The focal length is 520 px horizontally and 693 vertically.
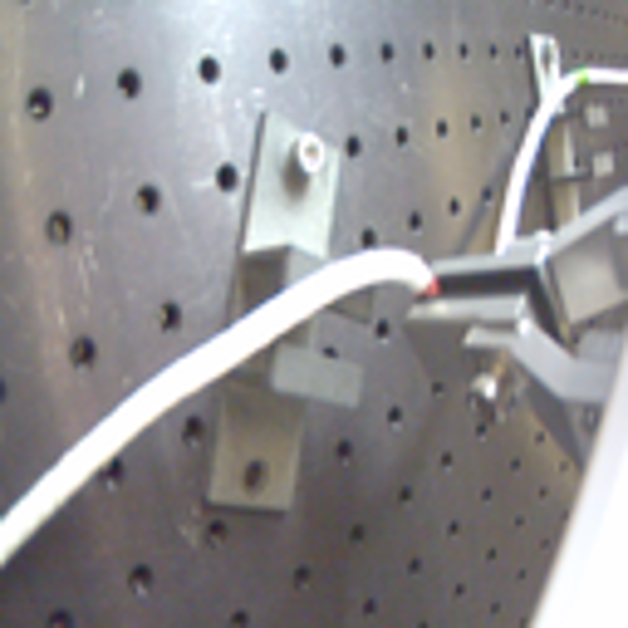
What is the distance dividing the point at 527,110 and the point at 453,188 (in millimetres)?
81

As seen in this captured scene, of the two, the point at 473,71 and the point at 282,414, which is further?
the point at 473,71

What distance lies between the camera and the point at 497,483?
230mm

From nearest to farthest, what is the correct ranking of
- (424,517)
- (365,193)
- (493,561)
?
(365,193), (424,517), (493,561)

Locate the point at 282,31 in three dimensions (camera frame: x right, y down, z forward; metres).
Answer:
(-0.012, -0.069, 0.156)

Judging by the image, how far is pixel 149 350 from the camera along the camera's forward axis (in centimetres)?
13.2

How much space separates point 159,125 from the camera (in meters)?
0.13

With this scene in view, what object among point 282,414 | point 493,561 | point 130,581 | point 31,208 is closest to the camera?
point 31,208

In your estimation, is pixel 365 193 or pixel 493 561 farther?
pixel 493 561

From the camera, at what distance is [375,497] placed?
18.2 centimetres

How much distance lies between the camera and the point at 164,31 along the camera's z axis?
132 mm

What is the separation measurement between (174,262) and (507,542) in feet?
0.64

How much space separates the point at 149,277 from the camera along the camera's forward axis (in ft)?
0.43

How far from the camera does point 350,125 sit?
0.17 m

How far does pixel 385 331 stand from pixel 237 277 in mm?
64

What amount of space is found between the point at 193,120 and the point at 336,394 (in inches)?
2.74

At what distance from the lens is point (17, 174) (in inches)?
4.33

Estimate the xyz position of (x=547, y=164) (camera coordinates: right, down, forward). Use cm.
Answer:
(12.3, -6.2, 25.5)

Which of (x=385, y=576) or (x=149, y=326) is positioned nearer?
(x=149, y=326)

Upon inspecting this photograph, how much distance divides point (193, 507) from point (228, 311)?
4.4 cm

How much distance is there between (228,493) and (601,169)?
0.726 feet

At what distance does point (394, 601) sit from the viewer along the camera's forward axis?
0.19 meters

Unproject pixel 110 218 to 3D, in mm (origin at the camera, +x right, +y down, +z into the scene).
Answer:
(-54, -19, 125)
